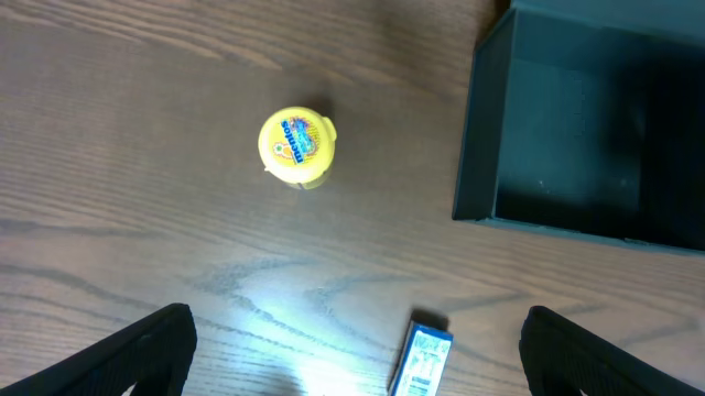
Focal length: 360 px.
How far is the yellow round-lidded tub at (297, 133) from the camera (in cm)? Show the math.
Real size ≈ 5.7 cm
Edge pixels: (287, 183), (305, 108)
Apparent size = sqrt((305 - 287)^2 + (183 - 108)^2) = 77 px
Distance = focal length * real size / apparent size = 360 * 5.7 / 77 = 26.6 cm
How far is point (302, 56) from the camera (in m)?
0.360
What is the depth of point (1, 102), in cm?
33.5
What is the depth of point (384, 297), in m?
0.348
